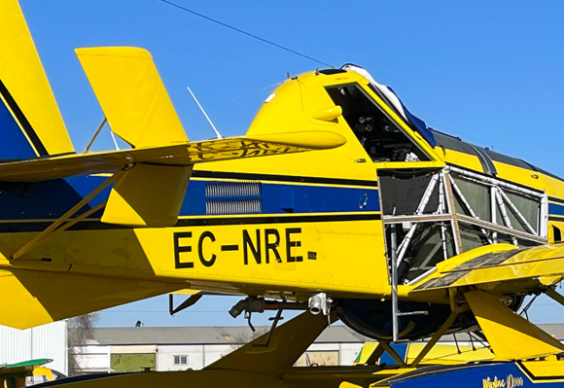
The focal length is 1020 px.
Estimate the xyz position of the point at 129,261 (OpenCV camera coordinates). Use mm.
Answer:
(-1475, 650, 9850)

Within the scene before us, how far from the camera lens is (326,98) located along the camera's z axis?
1228cm

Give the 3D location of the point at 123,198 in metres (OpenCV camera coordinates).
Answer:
(-1.35, 0.04, 8.71)

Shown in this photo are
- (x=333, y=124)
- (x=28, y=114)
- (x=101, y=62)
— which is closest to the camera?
(x=101, y=62)

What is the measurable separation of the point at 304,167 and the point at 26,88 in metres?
3.11

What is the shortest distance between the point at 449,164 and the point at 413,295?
70.1 inches

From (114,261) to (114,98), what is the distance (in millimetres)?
1994

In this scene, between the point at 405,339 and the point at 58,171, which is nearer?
the point at 58,171

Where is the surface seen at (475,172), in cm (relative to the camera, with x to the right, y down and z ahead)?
(246, -27, 1310)

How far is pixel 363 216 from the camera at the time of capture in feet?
38.1

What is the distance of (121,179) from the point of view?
28.7 feet

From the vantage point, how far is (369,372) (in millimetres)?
13177

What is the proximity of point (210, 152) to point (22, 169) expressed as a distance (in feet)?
5.79

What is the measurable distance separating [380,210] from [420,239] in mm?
785

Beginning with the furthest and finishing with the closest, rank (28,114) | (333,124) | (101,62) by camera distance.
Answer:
1. (333,124)
2. (28,114)
3. (101,62)

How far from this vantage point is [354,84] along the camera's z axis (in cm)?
1233

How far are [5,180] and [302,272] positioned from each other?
3.30 meters

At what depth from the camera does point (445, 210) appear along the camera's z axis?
12.4 m

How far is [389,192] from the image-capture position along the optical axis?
12.0 metres

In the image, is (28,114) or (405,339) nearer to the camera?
(28,114)

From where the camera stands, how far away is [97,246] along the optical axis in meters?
9.73

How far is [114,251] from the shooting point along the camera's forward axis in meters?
9.79
